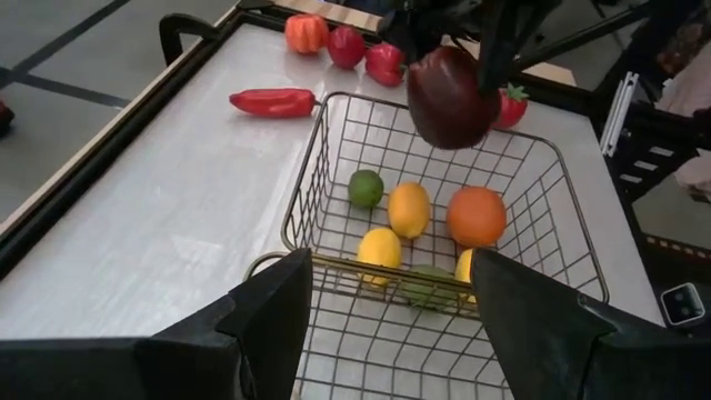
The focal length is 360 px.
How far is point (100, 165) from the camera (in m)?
0.434
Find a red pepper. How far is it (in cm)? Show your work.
Pixel: (274, 103)
Edge pixels: (230, 103), (314, 103)
Size in pixels = 314 - 230 = 84 px
Physical size ~ 12.4 cm
Distance = focal length * physical size / size in pixels = 360 * 12.4 / 84 = 53.1 cm
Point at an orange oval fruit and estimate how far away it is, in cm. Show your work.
Pixel: (474, 210)
Edge pixels: (447, 217), (506, 217)
Size in pixels = 506 - 447 = 59 px
Physical size ~ 6.8 cm
Distance = focal length * physical size / size in pixels = 360 * 6.8 / 59 = 41.5 cm
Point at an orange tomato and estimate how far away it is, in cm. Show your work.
Pixel: (307, 28)
Edge pixels: (284, 33), (328, 33)
Size in pixels = 328 - 284 = 44 px
Physical size ~ 7.8 cm
Distance = focal length * physical size / size in pixels = 360 * 7.8 / 44 = 63.8 cm
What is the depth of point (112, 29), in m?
2.071
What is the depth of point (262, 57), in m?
0.651
